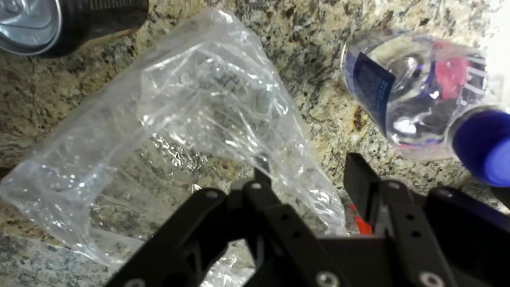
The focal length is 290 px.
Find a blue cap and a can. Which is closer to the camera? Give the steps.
Blue cap: pixel (480, 142), depth ≈ 12.1 cm
Can: pixel (48, 27), depth ≈ 16.3 cm
Depths: 12.1 < 16.3
Answer: blue cap
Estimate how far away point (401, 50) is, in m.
0.184
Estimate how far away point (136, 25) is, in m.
0.255
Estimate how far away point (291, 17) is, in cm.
26.5
